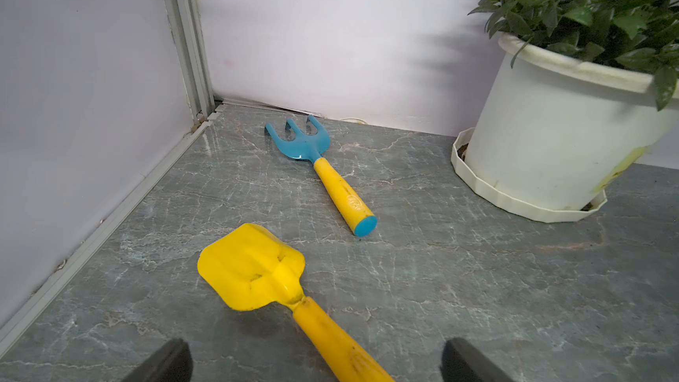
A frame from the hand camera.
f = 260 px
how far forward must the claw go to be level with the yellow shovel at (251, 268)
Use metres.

0.095 metres

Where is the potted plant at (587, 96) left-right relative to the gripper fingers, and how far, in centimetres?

21.6 centimetres right

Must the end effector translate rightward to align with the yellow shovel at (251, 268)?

no

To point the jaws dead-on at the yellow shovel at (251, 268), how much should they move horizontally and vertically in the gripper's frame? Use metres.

0.045 metres left, 0.044 metres down

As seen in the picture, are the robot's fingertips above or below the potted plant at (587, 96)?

below

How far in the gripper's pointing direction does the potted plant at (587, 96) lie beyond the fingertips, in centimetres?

15.6 centimetres

